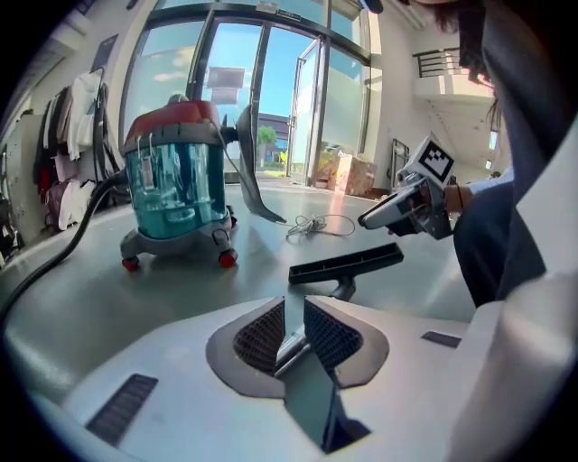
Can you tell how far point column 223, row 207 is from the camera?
About 41.1 cm.
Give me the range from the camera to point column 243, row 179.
About 40.4 cm.
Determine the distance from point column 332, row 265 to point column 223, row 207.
About 36.7 cm.
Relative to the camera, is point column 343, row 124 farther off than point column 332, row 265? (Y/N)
Y.
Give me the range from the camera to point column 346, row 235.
About 59.7 cm.
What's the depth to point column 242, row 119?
About 30.7 cm.
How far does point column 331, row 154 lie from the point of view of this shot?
About 193.0 cm.
